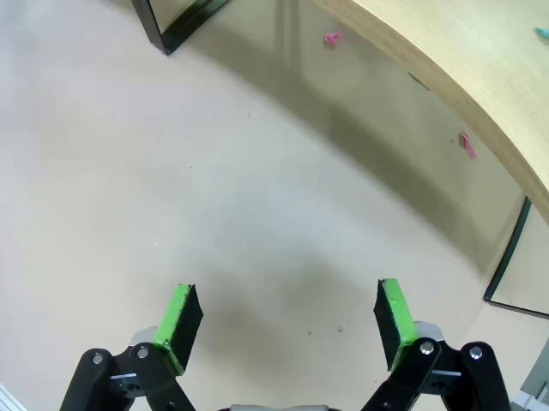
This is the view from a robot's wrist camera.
Operator: Which is farther away in this picture, the spot at pixel (x=486, y=43) or the bare table at (x=215, y=197)?
Robot: The bare table at (x=215, y=197).
Operator: which of the spot at pixel (x=517, y=366) and the shelves at (x=479, y=78) does the camera see from farther away
Robot: The spot at pixel (x=517, y=366).
Operator: How far does the camera sit from the spot at pixel (x=348, y=279)? Report lengths in centimetres.
Robot: About 25 centimetres.
Operator: Guess how far the spot at pixel (x=270, y=232) is from the lens. Report lengths in centimetres.
Robot: About 24 centimetres.
Operator: what's the gap in depth from the spot at pixel (x=122, y=371) to the spot at pixel (x=257, y=98)
Report lengths in centimetres.
Robot: About 16 centimetres.
Operator: How much distance separates the camera from the spot at pixel (x=260, y=244)? Report lengths in centimetres.
Robot: About 24 centimetres.
